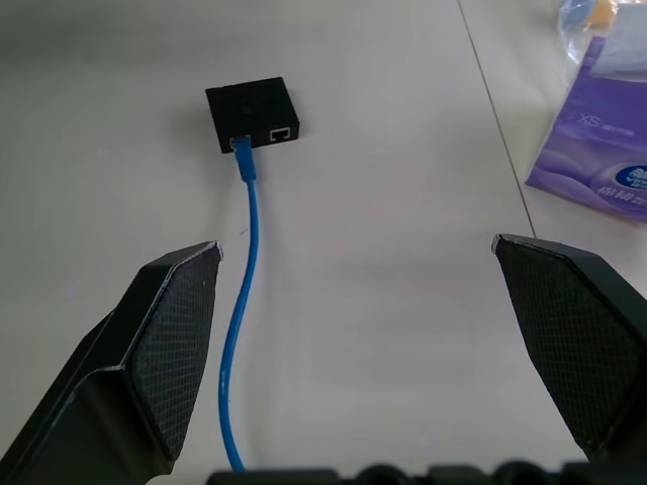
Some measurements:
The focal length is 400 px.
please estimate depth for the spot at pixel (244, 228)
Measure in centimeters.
About 24.9 centimeters.
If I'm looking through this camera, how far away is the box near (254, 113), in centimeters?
About 27.7 centimeters from the camera.
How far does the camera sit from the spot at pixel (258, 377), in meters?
Depth: 0.208 meters.
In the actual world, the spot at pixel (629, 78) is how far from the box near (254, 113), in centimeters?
Just about 23.0 centimeters.
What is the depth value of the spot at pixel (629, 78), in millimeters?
The depth is 228 millimeters.
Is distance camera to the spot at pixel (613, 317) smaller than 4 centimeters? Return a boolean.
False
